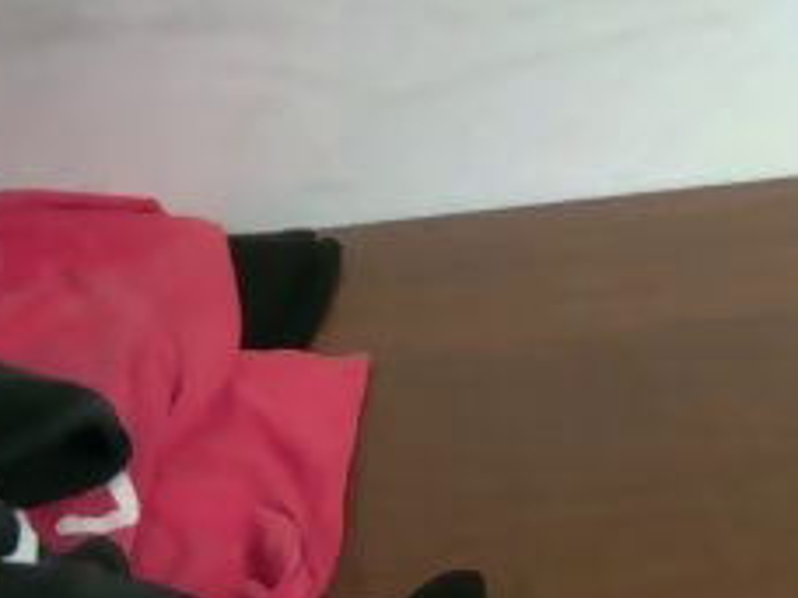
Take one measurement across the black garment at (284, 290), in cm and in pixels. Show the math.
Physical size ≈ 4.4 cm
Edges: (239, 290), (334, 290)
Size in the image = 334 - 239 = 95 px
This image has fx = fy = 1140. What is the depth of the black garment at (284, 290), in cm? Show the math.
Depth = focal length * physical size / size in the image = 1140 * 4.4 / 95 = 52.8 cm
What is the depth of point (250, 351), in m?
0.49
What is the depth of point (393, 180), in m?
0.61
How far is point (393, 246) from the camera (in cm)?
59.3
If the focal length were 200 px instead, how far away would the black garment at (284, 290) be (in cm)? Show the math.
Depth = focal length * physical size / size in the image = 200 * 4.4 / 95 = 9.3 cm
